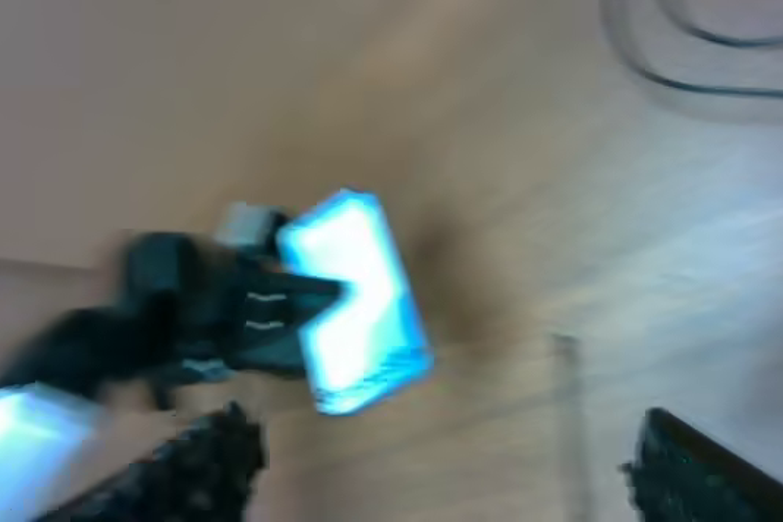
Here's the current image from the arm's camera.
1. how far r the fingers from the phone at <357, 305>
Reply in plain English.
Approximately 24.3 centimeters.
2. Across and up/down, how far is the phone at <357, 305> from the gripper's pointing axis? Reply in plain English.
Go 6.8 centimeters to the left and 9.6 centimeters down.
